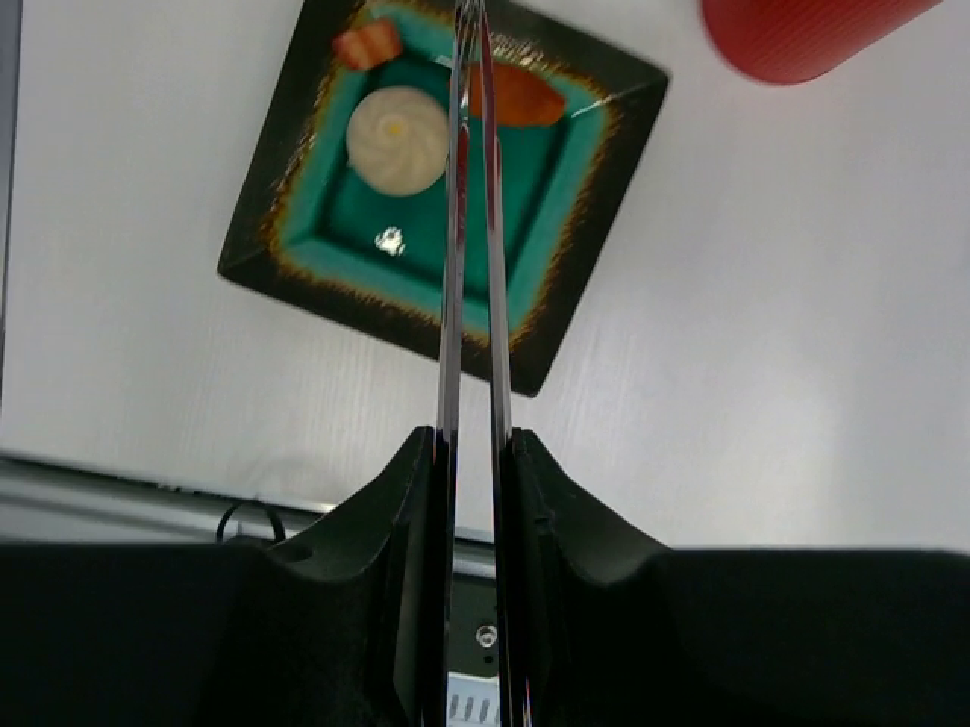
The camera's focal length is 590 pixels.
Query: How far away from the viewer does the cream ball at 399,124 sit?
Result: ~31.6 cm.
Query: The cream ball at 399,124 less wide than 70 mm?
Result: Yes.
